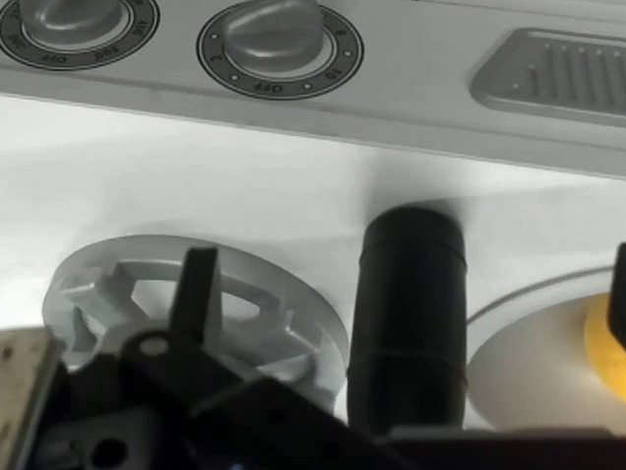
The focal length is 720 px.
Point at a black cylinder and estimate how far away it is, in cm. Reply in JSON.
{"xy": [406, 352], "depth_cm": 20.0}
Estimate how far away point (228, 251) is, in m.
0.27
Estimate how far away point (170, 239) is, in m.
0.27
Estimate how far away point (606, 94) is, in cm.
23.7
